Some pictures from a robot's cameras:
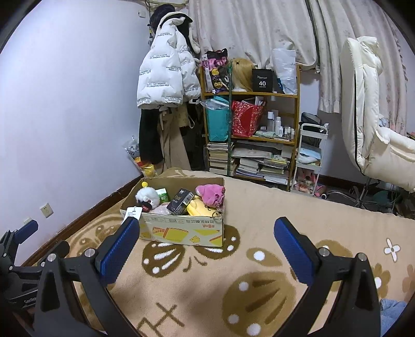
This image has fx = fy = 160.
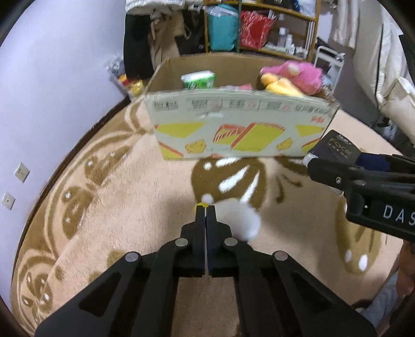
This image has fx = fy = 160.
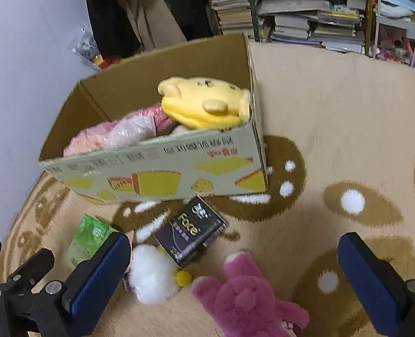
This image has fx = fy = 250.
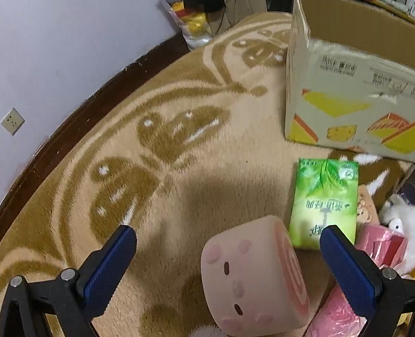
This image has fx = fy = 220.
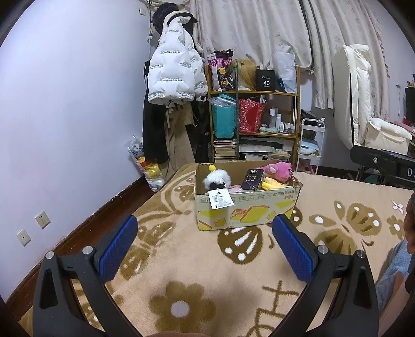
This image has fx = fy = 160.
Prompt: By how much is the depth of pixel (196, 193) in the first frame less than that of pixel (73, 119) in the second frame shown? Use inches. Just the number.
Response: 14.8

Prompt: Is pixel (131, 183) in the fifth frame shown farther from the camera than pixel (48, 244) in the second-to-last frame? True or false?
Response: True.

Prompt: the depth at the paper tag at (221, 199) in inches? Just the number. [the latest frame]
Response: 11.8

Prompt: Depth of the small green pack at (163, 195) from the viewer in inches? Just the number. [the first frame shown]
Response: 17.0

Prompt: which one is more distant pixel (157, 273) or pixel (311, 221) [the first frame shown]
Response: pixel (311, 221)

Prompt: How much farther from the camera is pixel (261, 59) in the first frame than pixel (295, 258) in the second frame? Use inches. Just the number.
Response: 29.4

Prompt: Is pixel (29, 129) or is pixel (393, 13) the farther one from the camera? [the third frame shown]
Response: pixel (29, 129)

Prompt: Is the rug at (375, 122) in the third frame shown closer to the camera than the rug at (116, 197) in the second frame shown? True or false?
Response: False.

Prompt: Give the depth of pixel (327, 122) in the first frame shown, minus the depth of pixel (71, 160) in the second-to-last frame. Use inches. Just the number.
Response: 28.8

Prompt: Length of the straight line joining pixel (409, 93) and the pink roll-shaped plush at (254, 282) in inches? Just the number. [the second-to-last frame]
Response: 6.7

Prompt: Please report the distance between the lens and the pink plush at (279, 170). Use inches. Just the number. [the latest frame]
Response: 13.9

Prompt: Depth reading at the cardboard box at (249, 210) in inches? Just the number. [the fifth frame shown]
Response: 13.3

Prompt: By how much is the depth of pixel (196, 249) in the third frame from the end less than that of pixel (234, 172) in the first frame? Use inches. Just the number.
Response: 40.9

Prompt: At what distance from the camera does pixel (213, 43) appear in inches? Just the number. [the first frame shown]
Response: 40.0

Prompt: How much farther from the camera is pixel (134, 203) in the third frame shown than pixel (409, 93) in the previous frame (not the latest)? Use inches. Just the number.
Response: 8.0

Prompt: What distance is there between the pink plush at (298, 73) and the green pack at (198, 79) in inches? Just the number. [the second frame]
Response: 5.9

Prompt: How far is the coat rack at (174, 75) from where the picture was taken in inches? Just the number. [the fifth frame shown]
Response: 32.3

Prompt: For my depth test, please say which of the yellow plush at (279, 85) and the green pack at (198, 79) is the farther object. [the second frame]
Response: green pack

